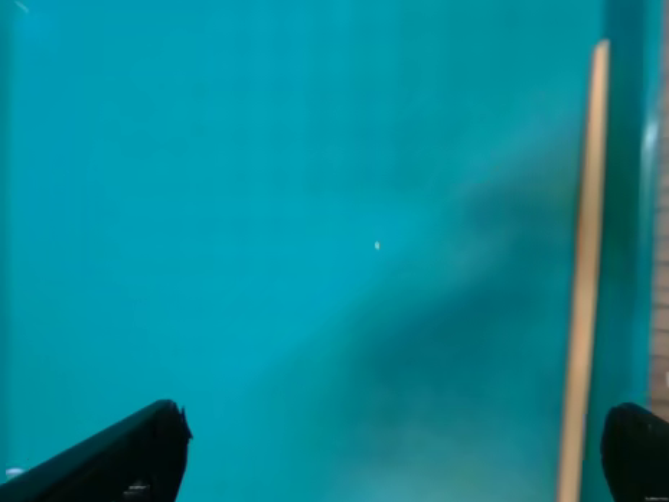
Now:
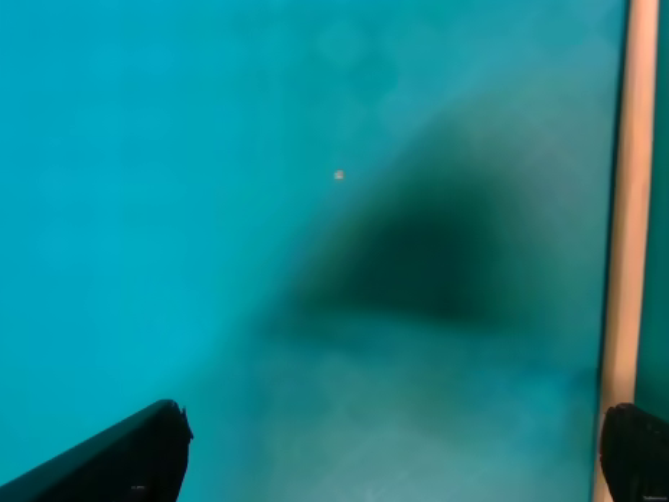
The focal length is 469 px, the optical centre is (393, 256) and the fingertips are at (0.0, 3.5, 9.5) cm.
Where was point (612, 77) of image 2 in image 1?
[572, 185]
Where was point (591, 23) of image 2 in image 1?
[559, 142]
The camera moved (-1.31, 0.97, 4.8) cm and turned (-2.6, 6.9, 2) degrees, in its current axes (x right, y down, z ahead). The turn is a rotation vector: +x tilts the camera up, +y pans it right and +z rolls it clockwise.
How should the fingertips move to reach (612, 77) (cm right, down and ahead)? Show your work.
Match in image 1: (572, 185)
Lens distortion: small
Corrected for the turn = (572, 185) rotated by (2.6, -6.9, -2) degrees = (508, 161)
Shift in x = 508 - 612 = -104 px
Pixels from centre = 508 - 393 = 115 px
Depth = (focal length × move right - pixels from centre × move ahead) / shift = (469 × (-1.31) - 115 × 4.8) / (-104) = (-614.39 - 552) / (-104) = -1166.39 / (-104) = 11.2 cm
Right of the camera = (x - centre x) × depth / focal length = (612 - 393) × 11.2 / 469 = 5.2 cm
Down from the camera = (y - centre y) × depth / focal length = (77 - 256) × 11.2 / 469 = -4.3 cm
From the fingertips = (right, down, depth) - fingertips = (5.2, -4.3, 11.2) - (0.0, 3.5, 9.5) = (5.2, -7.8, 1.7) cm
If I closed now, would that point be between the fingertips? no
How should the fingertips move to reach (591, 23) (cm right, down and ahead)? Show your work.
Match in image 1: (559, 142)
Lens distortion: small
Corrected for the turn = (559, 142) rotated by (2.6, -6.9, -2) degrees = (495, 119)
Shift in x = 495 - 591 = -96 px
Pixels from centre = 495 - 393 = 102 px
Depth = (focal length × move right - pixels from centre × move ahead) / shift = (469 × (-1.31) - 102 × 4.8) / (-96) = (-614.39 - 489.6) / (-96) = -1103.99 / (-96) = 11.5 cm
Right of the camera = (x - centre x) × depth / focal length = (591 - 393) × 11.5 / 469 = 4.9 cm
Down from the camera = (y - centre y) × depth / focal length = (23 - 256) × 11.5 / 469 = -5.7 cm
From the fingertips = (right, down, depth) - fingertips = (4.9, -5.7, 11.5) - (0.0, 3.5, 9.5) = (4.9, -9.2, 2.0) cm
If I closed now, would that point be between the fingertips? no
